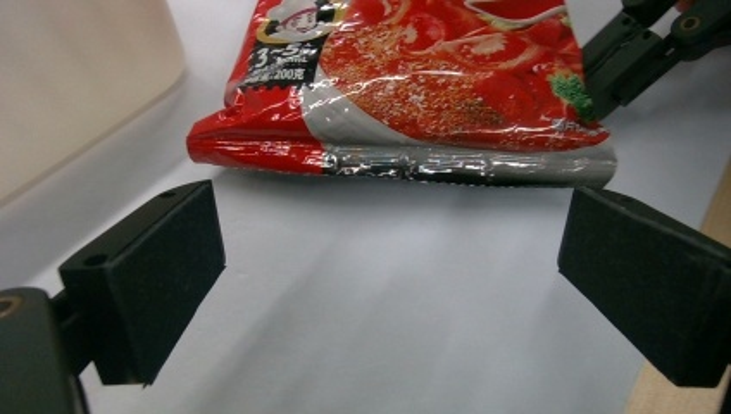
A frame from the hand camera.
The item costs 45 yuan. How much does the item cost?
It costs 45 yuan.
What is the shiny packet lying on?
It is lying on a pale, whitish surface.
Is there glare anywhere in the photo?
Yes, bright reflections show on the shiny plastic wrapping.
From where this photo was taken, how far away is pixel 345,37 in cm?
14.3 cm
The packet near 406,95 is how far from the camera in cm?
12.8 cm
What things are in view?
Red food packet, black gripper fingers, pale surface, off-white object, black mechanical part, light brown edge
